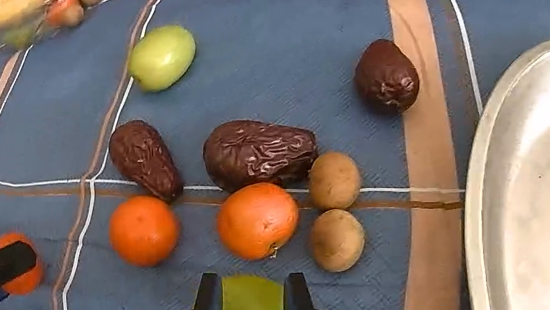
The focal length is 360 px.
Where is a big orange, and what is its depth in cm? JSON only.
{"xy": [257, 218], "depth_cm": 14.9}
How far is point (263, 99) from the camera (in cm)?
20.8
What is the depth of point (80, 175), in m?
0.24
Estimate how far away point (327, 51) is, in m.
0.20
